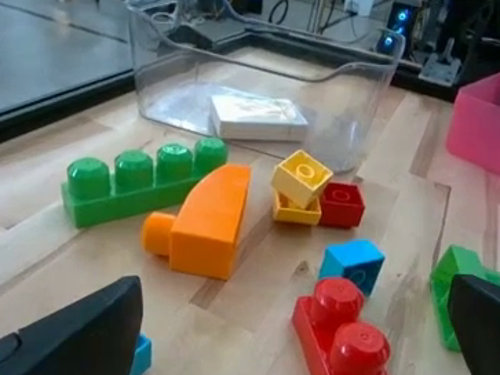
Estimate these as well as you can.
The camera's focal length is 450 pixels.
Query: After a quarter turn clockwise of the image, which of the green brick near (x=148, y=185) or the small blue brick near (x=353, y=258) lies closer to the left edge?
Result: the small blue brick
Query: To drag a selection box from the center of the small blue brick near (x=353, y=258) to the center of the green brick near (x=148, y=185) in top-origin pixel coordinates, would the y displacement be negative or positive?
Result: negative
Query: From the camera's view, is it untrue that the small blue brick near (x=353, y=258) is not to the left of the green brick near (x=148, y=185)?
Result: no
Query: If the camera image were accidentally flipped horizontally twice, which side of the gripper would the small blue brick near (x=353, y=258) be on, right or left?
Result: right
